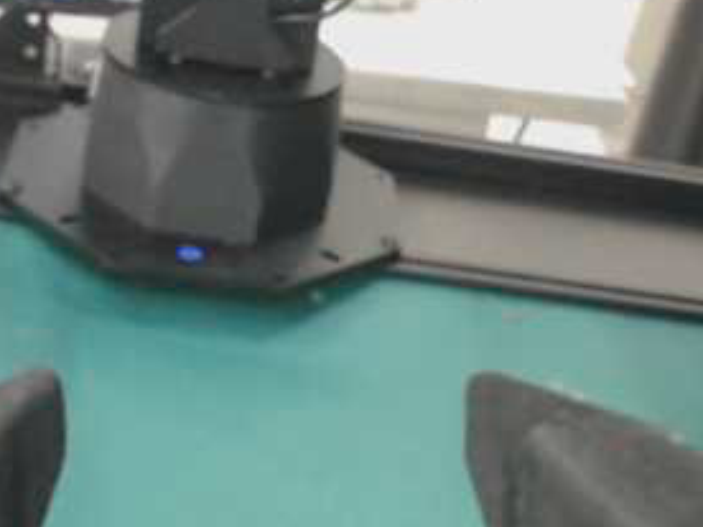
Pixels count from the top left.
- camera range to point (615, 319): 85 cm.
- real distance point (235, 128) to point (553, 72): 56 cm.
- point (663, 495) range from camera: 11 cm.
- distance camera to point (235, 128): 80 cm.
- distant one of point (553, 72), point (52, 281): Point (553, 72).
